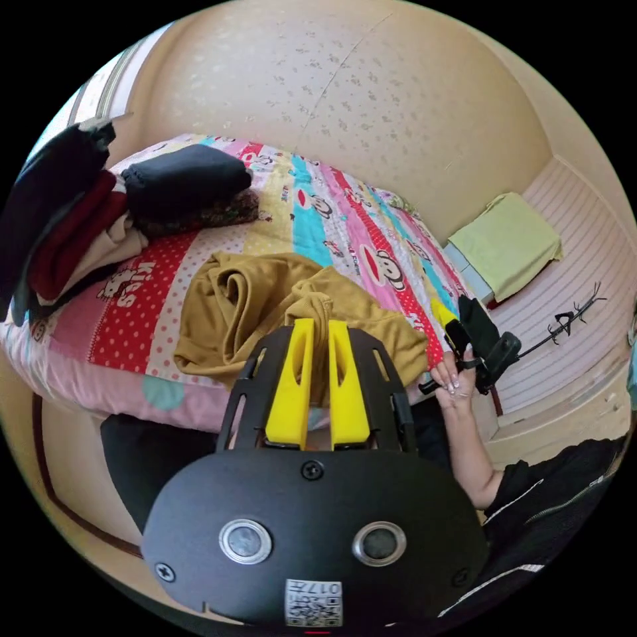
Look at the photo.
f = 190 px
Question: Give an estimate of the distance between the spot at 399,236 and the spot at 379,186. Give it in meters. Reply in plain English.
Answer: approx 0.97 m

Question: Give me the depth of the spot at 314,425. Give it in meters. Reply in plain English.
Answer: 0.31 m.

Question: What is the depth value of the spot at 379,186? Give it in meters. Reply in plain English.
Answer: It's 1.49 m away.

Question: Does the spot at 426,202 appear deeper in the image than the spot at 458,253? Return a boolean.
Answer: false

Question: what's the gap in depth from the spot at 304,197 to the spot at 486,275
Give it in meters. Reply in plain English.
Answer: I'd say 0.97 m.

